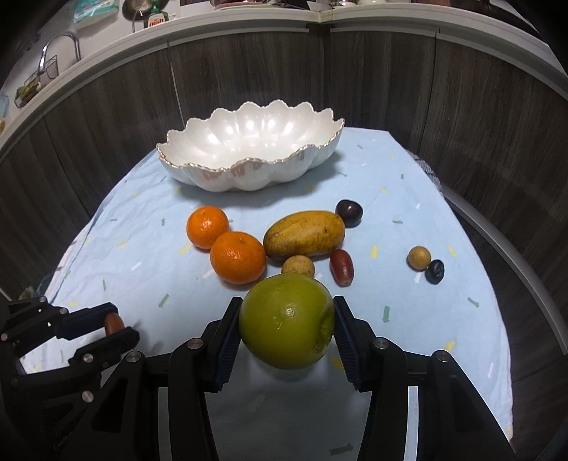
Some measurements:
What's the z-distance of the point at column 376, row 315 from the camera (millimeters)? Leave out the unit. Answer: 156
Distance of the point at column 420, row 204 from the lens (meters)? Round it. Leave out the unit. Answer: 0.24
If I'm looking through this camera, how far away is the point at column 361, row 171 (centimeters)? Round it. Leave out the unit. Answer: 30
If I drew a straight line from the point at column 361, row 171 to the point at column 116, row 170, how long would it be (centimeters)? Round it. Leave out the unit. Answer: 62
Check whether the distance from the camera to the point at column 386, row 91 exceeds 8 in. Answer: Yes.
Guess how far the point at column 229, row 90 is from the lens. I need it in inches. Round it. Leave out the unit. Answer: 19
